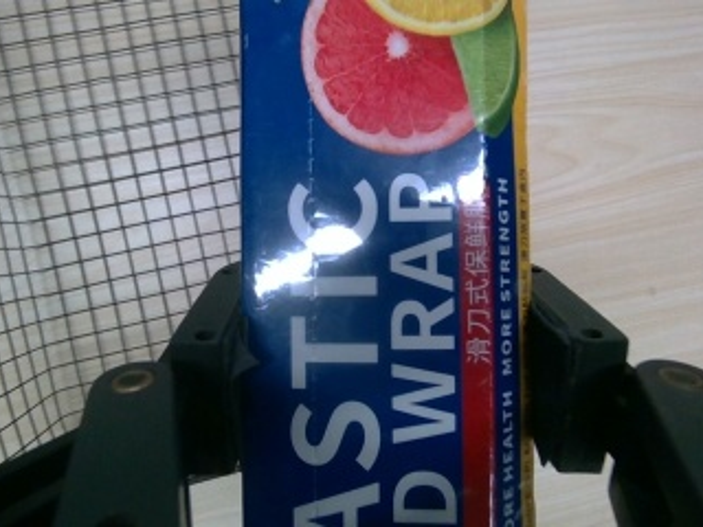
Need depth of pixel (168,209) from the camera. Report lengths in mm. 249
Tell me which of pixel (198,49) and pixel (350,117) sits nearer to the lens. pixel (350,117)
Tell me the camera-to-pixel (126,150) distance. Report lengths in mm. 243
